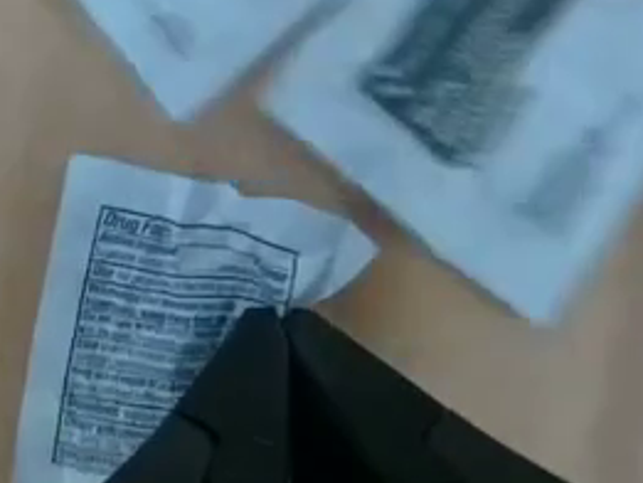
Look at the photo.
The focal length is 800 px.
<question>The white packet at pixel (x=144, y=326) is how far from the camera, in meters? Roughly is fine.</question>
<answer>about 0.11 m</answer>
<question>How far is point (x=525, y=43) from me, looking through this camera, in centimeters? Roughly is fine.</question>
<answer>about 12 cm</answer>
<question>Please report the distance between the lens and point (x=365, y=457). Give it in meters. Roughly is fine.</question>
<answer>about 0.07 m</answer>
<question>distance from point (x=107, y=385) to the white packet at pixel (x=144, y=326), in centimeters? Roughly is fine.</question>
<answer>about 1 cm</answer>
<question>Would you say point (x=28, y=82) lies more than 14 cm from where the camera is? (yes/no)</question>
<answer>no</answer>
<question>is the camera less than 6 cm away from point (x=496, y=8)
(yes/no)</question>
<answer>no</answer>
